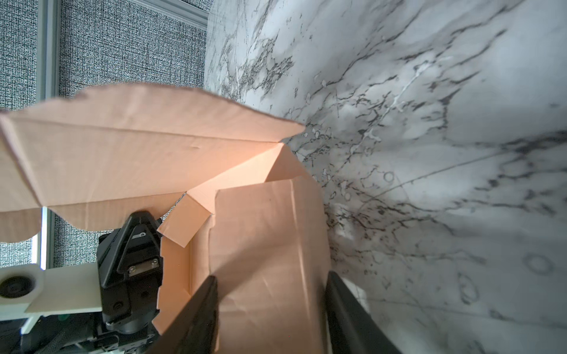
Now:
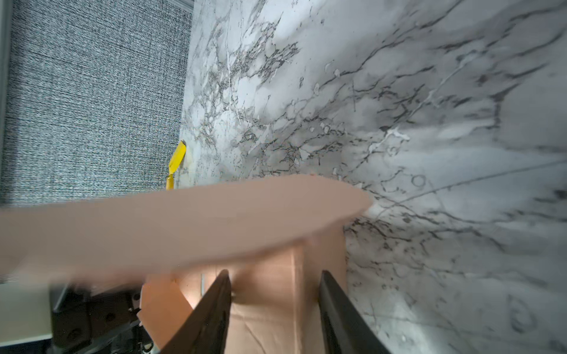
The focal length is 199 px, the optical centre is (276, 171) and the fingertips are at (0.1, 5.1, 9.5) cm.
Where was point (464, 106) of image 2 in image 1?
[420, 109]
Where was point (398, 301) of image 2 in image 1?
[377, 284]
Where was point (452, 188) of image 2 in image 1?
[414, 182]
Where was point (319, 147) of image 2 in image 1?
[312, 150]
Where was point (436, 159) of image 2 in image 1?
[401, 157]
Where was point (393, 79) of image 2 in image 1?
[366, 87]
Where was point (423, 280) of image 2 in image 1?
[395, 265]
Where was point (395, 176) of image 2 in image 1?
[371, 173]
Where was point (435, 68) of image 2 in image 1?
[398, 77]
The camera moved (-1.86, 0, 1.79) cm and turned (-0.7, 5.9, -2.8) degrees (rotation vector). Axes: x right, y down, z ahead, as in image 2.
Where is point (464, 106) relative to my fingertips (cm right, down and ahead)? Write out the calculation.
Same point in image 1: (420, 109)
Lens distortion: small
Corrected for the turn = (420, 109) rotated by (0.7, -5.9, 2.8) degrees = (394, 117)
Parallax in x = 394 - 464 = -70 px
Pixels from centre = 394 - 276 = 118 px
Depth = (focal length · move right - pixels from centre · move ahead) / parallax = (199 · (-1.86) - 118 · 1.79) / (-70) = (-370.14 - 211.22) / (-70) = -581.36 / (-70) = 8.3 cm
Right of the camera = (x - centre x) · depth / focal length = (464 - 276) · 8.3 / 199 = 7.8 cm
Down from the camera = (y - centre y) · depth / focal length = (106 - 171) · 8.3 / 199 = -2.7 cm
From the fingertips = (right, down, depth) - fingertips = (7.8, -2.7, 8.3) - (0.1, 5.1, 9.5) = (7.7, -7.8, -1.2) cm
Between the fingers? no
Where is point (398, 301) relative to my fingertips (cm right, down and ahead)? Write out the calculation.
Same point in image 1: (377, 284)
Lens distortion: small
Corrected for the turn = (377, 284) rotated by (0.7, -5.9, 2.8) degrees = (347, 280)
Parallax in x = 347 - 398 = -51 px
Pixels from centre = 347 - 276 = 71 px
Depth = (focal length · move right - pixels from centre · move ahead) / parallax = (199 · (-1.86) - 71 · 1.79) / (-51) = (-370.14 - 127.09) / (-51) = -497.23 / (-51) = 9.7 cm
Right of the camera ≈ 6.0 cm
Down from the camera ≈ 5.9 cm
From the fingertips = (right, down, depth) - fingertips = (6.0, 5.9, 9.7) - (0.1, 5.1, 9.5) = (5.9, 0.8, 0.2) cm
Between the fingers? no
